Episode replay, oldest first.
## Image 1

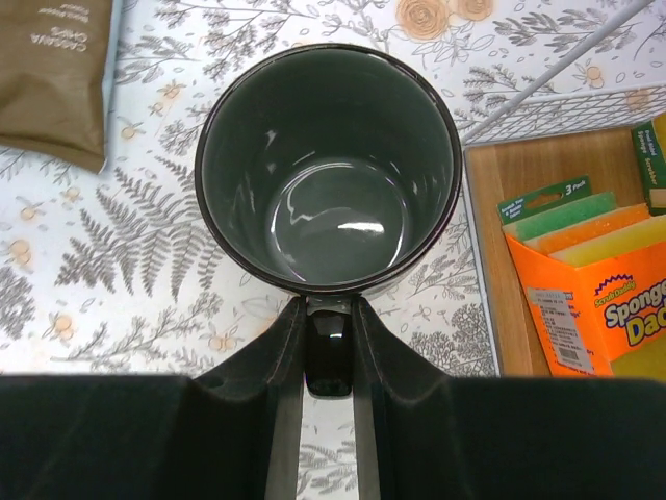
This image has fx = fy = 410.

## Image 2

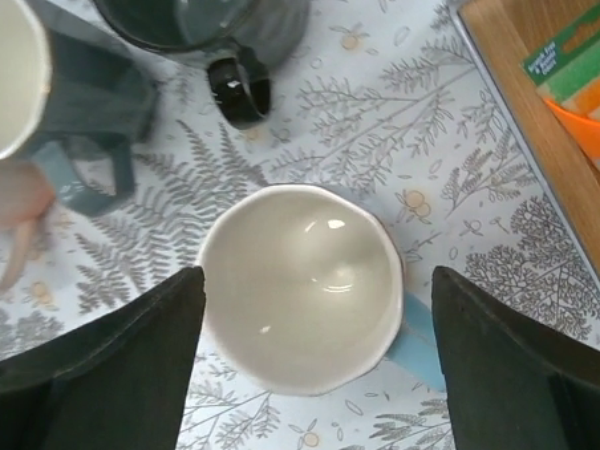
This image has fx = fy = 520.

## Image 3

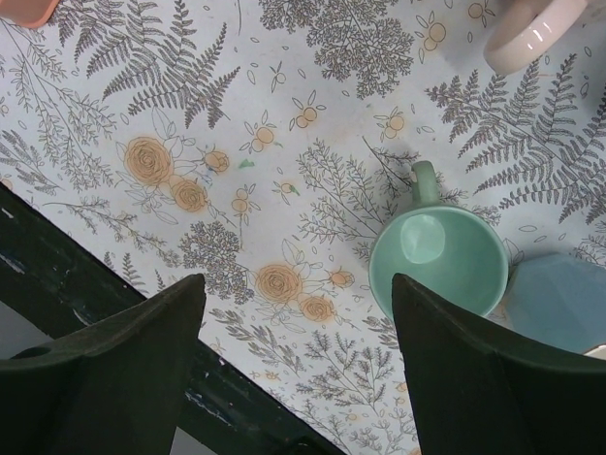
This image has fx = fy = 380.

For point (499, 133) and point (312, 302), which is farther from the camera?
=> point (312, 302)
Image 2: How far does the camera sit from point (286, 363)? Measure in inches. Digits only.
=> 8.4
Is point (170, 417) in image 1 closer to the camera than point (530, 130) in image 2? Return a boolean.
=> true
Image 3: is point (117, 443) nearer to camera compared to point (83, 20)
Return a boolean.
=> true
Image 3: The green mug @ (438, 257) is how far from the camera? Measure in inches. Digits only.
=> 11.8
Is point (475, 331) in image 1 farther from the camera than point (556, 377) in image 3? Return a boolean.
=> true
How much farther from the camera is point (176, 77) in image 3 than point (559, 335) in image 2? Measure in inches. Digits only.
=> 7.0
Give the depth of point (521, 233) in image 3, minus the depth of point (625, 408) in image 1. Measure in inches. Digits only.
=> 10.0
